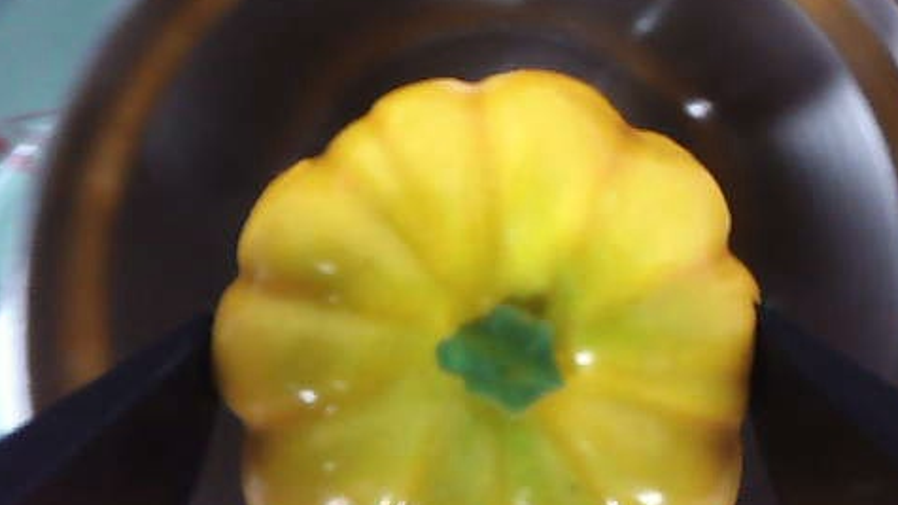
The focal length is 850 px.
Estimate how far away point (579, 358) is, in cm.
9.9
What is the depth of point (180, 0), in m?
0.137
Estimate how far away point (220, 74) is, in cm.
15.1
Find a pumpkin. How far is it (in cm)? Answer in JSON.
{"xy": [492, 322], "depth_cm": 9.7}
